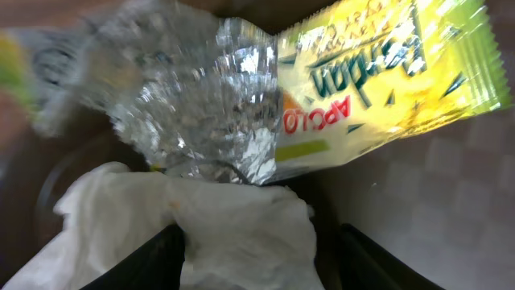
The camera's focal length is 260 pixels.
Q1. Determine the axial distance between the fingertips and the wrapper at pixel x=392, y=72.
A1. I'd say 1 inch.

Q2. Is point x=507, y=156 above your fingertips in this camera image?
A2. Yes.

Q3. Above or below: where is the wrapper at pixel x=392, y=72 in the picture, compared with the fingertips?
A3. In the picture, the wrapper at pixel x=392, y=72 is above the fingertips.

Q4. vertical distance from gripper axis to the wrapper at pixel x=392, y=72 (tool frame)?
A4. That's 2 inches up, gripper frame.

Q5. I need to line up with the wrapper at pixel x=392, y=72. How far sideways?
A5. 2 inches right, more or less.

